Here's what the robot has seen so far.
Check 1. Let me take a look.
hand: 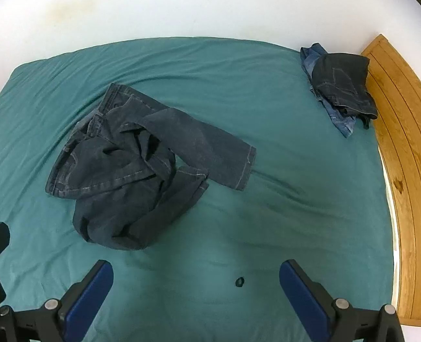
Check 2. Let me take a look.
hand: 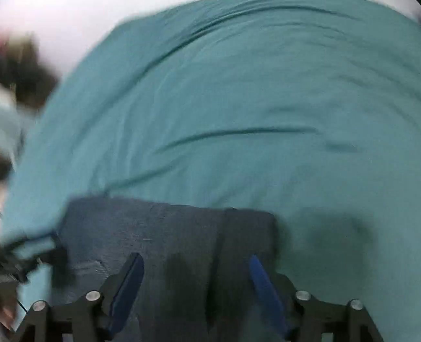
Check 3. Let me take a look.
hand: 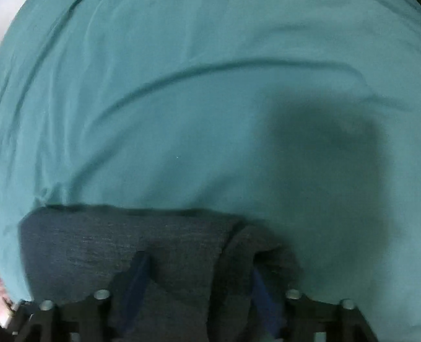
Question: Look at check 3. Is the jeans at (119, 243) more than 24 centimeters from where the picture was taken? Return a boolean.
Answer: false

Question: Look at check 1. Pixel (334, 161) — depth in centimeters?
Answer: Its depth is about 66.1 centimeters.

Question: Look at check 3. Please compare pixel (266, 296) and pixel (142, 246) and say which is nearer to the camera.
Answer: Closer: pixel (266, 296)

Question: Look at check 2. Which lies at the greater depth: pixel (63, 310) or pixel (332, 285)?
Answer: Pixel (332, 285) is further away.

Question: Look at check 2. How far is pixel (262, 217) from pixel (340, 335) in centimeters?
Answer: Best guess: 11.1 centimeters.

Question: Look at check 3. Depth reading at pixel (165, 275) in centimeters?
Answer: Approximately 9.5 centimeters.

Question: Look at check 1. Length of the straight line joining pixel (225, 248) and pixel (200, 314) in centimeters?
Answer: That's roughly 18.6 centimeters.

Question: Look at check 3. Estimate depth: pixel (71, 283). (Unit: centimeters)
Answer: It's about 9.7 centimeters away.

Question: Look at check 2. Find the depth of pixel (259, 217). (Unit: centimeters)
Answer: I'd estimate 15.3 centimeters.

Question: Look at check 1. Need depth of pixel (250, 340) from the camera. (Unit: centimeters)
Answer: 38.6 centimeters or so.

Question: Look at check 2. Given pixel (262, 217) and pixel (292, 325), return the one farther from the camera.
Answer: That's pixel (262, 217).

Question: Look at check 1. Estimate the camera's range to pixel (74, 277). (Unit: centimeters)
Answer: Around 38.1 centimeters.

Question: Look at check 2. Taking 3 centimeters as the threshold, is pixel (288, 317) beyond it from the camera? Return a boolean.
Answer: true

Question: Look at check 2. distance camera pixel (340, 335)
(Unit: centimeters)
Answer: 4.6 centimeters, roughly.

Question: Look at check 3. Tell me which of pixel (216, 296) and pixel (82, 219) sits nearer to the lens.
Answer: Should be pixel (216, 296).

